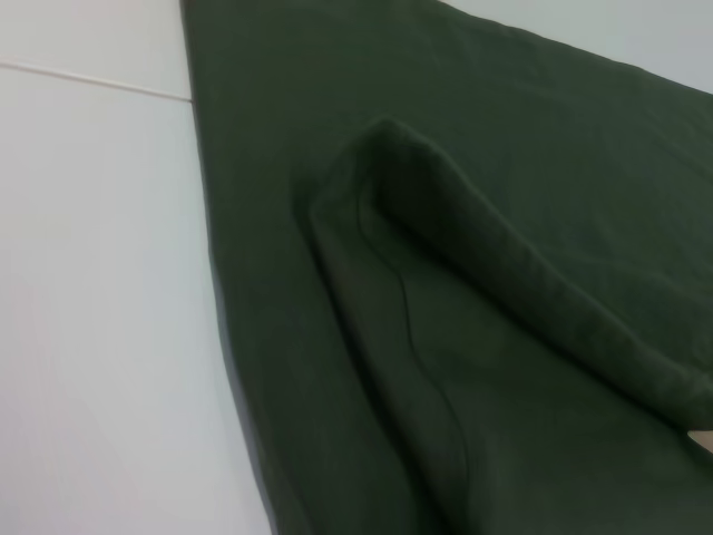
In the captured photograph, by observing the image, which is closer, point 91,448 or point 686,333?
point 91,448

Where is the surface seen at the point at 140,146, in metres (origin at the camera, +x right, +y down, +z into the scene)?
(-0.084, -0.051, 0.275)

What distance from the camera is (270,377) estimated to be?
0.748 feet

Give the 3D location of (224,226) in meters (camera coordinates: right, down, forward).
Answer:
(-0.048, -0.017, 0.261)

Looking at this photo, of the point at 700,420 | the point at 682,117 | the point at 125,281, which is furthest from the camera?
the point at 682,117

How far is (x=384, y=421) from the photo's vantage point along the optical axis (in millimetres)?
239

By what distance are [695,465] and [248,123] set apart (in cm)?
24.8

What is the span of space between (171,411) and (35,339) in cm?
4.6

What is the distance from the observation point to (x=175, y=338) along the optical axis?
22.7 cm

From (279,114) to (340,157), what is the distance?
0.120 ft

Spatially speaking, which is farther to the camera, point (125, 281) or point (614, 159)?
point (614, 159)

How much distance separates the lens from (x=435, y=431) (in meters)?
0.246

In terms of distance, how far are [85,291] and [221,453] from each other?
0.228ft

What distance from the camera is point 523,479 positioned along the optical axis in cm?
25.0

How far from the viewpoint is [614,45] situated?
1.920ft

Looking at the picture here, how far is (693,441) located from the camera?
306 mm

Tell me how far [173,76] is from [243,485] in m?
0.192

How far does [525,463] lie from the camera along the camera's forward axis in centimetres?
25.6

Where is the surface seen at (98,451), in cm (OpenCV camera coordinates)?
(-7.1, 5.1, 19.3)

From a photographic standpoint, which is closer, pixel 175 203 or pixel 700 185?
pixel 175 203

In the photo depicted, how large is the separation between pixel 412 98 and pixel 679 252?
0.605ft

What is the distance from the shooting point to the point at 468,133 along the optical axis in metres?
0.389

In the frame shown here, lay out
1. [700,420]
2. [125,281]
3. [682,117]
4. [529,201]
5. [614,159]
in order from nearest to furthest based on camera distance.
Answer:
[125,281], [700,420], [529,201], [614,159], [682,117]
